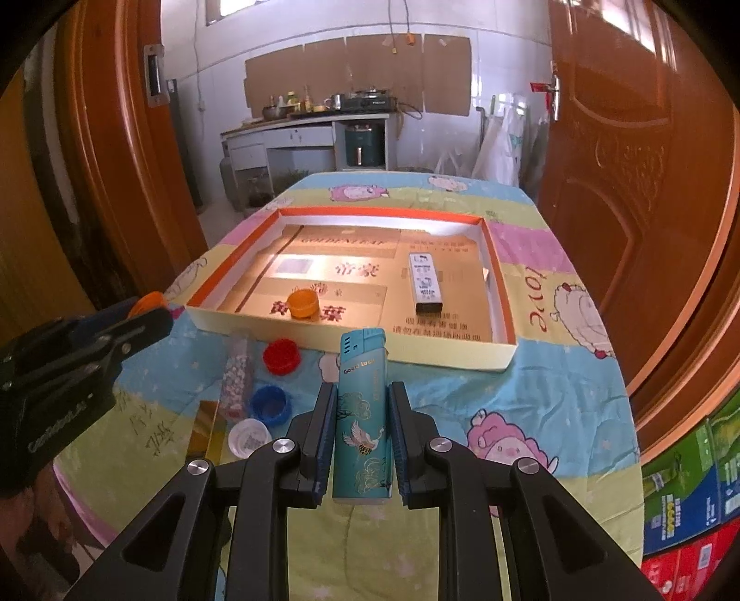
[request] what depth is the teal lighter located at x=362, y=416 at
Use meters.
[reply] 0.113m, roughly.
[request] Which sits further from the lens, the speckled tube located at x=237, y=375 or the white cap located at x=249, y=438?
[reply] The speckled tube, it's more distant.
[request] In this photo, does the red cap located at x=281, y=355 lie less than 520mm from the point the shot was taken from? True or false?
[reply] true
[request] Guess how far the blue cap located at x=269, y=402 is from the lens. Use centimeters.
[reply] It's roughly 19.8cm from the lens.
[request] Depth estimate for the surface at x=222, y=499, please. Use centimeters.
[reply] Somewhere near 6.3cm.
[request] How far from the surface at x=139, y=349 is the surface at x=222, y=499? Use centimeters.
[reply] Around 10.3cm, point to point.
